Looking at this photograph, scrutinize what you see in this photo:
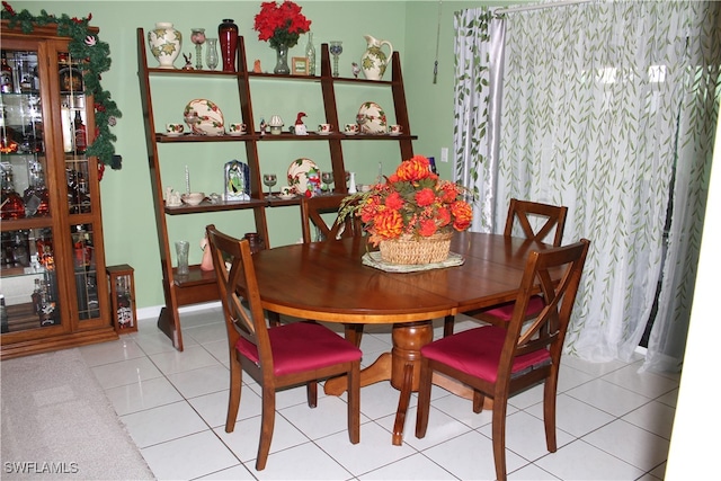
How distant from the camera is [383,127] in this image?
15.4 feet

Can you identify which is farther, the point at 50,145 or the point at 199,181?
the point at 199,181

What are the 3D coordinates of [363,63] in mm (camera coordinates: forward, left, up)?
(4641, -22, 1395)

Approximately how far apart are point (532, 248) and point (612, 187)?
754mm

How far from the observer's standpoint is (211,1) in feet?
13.4

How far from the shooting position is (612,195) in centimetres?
346

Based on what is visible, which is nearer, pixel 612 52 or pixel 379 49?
pixel 612 52

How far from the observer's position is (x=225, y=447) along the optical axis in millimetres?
2551

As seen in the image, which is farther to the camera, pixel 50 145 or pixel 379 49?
pixel 379 49

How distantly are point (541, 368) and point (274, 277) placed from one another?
1186 millimetres

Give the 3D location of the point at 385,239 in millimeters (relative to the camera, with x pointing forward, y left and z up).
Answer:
(2605, -112, 5)

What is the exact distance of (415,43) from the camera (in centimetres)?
489

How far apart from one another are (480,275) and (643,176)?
4.64 ft

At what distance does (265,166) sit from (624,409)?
2.93m

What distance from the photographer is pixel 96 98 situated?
350 centimetres

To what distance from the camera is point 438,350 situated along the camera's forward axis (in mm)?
2465

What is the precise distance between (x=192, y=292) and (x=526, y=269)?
2423mm

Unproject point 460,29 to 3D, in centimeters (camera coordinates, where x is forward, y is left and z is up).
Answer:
(429, -73, 153)

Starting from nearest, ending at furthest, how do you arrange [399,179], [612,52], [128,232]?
[399,179] < [612,52] < [128,232]

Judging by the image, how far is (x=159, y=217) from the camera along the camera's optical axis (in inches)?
148

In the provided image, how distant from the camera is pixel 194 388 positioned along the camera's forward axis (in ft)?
10.3

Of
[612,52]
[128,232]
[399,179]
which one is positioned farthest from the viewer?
[128,232]

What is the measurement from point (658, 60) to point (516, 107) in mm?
965
